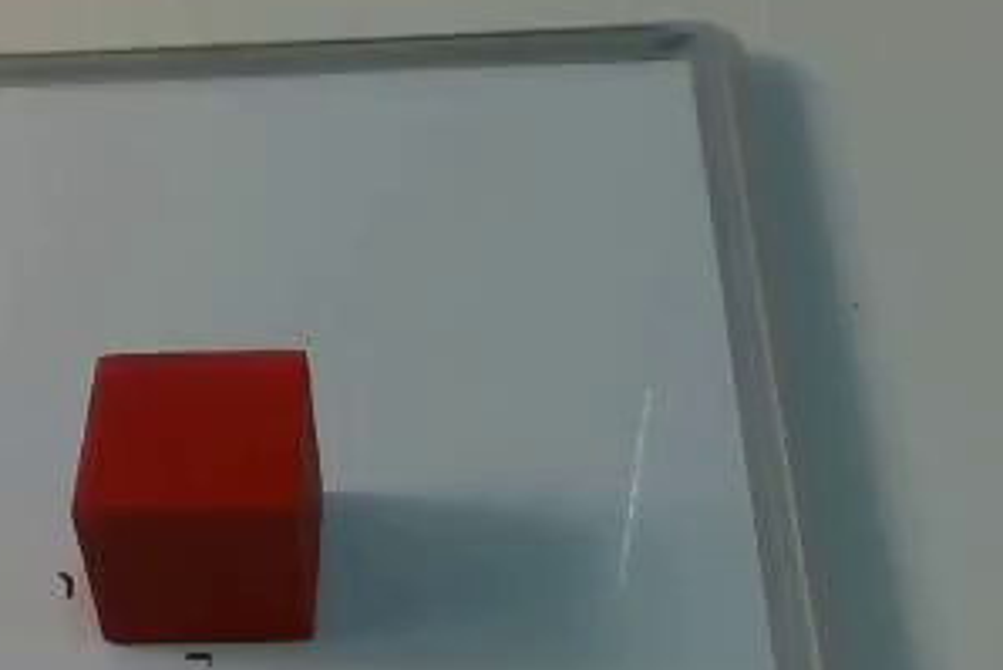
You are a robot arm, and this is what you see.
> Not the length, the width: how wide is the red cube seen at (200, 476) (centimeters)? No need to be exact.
5 cm wide.
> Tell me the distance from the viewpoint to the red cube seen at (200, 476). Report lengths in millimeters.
The red cube seen at (200, 476) sits about 448 mm away.
